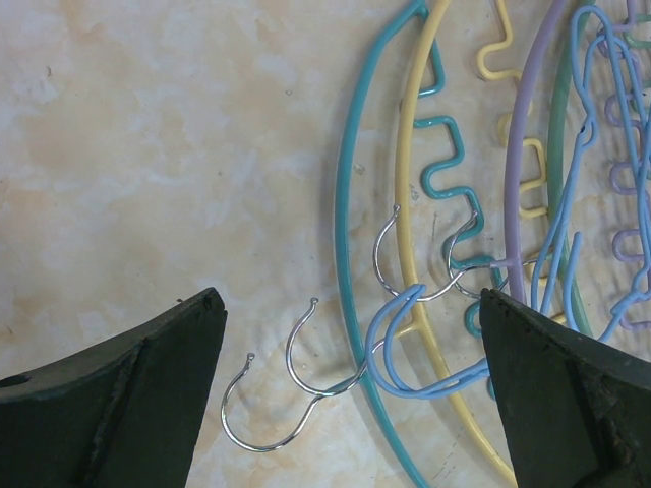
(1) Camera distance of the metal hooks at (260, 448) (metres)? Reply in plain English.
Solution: Its depth is about 0.24 m.
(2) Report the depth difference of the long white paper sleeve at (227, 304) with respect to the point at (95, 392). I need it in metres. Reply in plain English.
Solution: I can't spot any long white paper sleeve.
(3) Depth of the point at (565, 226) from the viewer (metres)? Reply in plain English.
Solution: 0.28 m, roughly.
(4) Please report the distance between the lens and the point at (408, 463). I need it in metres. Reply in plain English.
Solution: Maybe 0.26 m.
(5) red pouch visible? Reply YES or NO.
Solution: NO.
